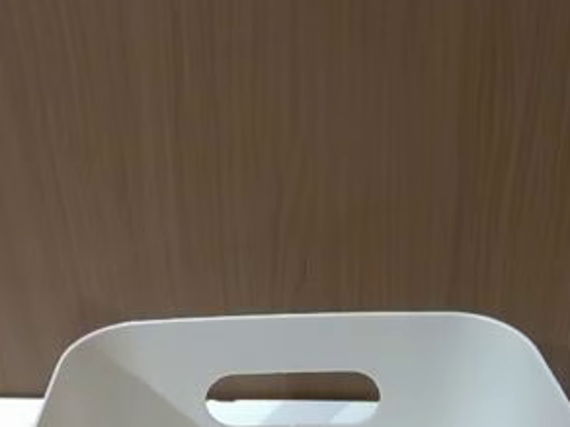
What depth does the camera see the surface at x=190, y=252 at?
Options: 90.0 cm | 19.3 cm | 41.7 cm
Answer:
41.7 cm
From the camera's point of view, is the surface at x=410, y=137 more than 70 cm away?
Options: Yes | No
Answer:
No
How far is the surface at x=401, y=197 located from the surface at x=410, y=137?
Options: 5.5 cm | 9.3 cm | 3.2 cm
Answer:
3.2 cm
Please give distance of the surface at x=237, y=30 from the surface at x=190, y=252.
Options: 1.7 cm | 6.4 cm | 12.2 cm | 3.3 cm
Answer:
12.2 cm
depth from camera for the surface at x=88, y=57
Options: 37.2 cm | 22.9 cm
Answer:
37.2 cm
